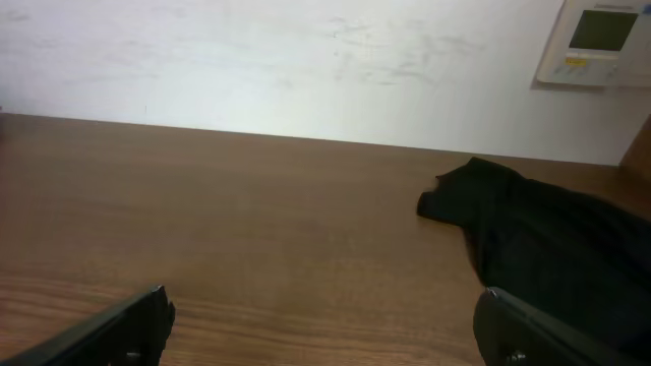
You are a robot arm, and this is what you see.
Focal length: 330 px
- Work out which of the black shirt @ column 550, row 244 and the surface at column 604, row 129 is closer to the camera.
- the black shirt @ column 550, row 244
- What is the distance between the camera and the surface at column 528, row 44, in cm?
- 52.0 cm
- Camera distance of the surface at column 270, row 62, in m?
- 0.558 m
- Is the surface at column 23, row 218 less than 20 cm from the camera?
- nope
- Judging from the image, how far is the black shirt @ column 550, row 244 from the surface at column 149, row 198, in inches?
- 19.3 in
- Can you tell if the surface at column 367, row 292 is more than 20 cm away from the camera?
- yep
